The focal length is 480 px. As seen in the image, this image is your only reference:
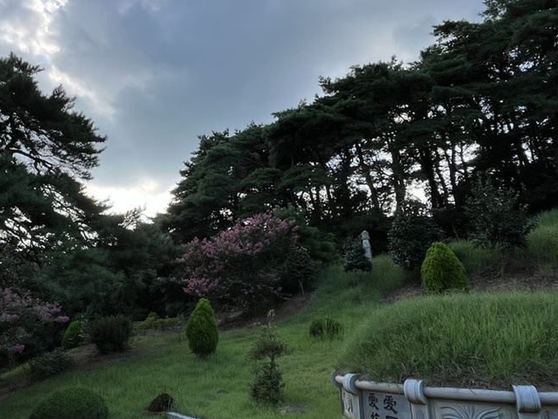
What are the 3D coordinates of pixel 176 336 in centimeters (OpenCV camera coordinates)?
(-354, 419, 1605)

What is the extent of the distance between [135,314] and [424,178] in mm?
16290

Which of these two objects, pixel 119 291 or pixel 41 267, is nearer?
pixel 41 267

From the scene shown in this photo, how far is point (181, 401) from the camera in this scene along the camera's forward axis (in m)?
8.11

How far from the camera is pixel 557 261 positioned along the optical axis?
520 inches

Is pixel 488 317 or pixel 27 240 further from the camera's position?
pixel 27 240

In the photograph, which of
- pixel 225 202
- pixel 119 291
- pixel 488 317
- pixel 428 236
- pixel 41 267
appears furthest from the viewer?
pixel 225 202

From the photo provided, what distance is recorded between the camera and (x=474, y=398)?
483 cm

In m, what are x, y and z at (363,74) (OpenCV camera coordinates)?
(3.86, -6.53, 23.57)

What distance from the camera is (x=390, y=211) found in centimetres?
2497

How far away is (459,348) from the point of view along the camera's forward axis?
530 centimetres

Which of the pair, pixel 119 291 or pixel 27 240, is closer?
pixel 27 240

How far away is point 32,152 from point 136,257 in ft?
14.4

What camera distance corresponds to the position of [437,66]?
2318 centimetres

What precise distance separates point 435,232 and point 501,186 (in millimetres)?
2642

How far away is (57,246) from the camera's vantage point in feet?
36.8

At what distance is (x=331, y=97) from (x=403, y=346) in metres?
19.4

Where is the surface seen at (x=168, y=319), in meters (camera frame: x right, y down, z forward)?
(-4.82, 4.62, 20.29)

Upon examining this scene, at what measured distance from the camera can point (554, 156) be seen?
24.7 m

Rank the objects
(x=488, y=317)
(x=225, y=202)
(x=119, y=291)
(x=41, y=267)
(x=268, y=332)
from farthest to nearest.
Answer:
(x=225, y=202)
(x=119, y=291)
(x=41, y=267)
(x=268, y=332)
(x=488, y=317)

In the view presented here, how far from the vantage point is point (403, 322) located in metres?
6.03

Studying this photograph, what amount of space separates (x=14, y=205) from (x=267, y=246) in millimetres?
8085

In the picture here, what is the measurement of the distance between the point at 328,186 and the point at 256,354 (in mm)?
15787
